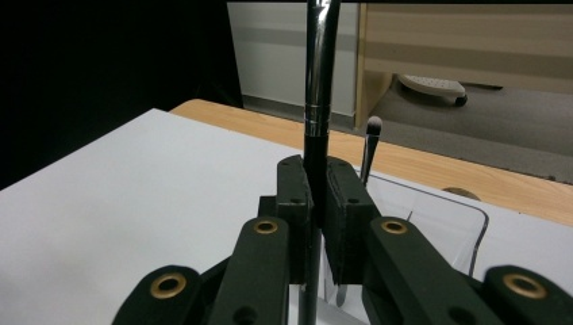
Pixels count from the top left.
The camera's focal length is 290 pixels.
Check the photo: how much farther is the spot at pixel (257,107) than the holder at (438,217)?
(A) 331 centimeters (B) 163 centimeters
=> B
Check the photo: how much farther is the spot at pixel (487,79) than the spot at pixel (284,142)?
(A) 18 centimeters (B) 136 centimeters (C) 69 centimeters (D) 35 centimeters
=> C
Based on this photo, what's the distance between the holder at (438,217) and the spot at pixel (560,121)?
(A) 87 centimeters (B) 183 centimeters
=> B
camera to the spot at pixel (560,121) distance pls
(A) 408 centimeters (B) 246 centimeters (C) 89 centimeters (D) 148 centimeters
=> D
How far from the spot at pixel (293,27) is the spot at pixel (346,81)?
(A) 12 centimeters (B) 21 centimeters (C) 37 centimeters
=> C
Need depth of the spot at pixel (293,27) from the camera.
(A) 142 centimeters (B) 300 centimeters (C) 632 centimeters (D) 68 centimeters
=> A
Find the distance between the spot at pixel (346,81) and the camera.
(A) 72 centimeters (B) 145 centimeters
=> B
